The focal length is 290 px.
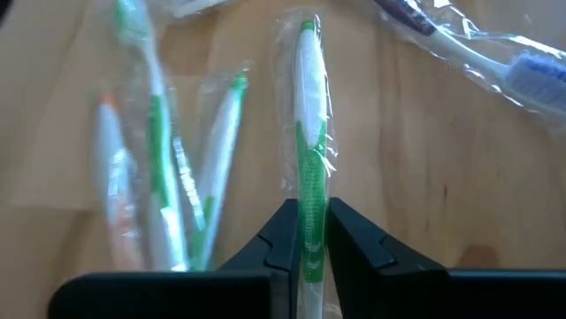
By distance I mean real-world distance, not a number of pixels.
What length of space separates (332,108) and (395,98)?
0.095 feet

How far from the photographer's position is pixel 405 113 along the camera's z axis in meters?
0.126

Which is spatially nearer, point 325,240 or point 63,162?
point 325,240

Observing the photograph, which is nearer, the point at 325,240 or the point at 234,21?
the point at 325,240

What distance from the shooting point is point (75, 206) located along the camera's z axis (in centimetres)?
12.5

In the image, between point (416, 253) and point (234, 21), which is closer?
point (416, 253)

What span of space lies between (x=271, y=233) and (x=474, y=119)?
0.103 metres

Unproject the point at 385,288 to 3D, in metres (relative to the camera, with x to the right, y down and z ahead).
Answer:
(0.018, 0.025, 0.054)

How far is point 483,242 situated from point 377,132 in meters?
0.057

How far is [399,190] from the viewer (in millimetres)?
114

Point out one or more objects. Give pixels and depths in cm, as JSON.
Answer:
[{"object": "green-and-white toothbrush", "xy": [307, 133], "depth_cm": 11.1}]

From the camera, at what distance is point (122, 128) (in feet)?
0.434

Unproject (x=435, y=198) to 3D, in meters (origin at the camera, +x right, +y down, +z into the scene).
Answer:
(0.058, 0.015, 0.112)

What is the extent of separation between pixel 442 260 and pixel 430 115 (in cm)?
5.9

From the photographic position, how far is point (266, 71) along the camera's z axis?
0.455 ft

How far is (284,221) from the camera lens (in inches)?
3.21

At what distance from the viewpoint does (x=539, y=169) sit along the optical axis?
11.2cm

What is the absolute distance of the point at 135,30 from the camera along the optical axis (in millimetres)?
150
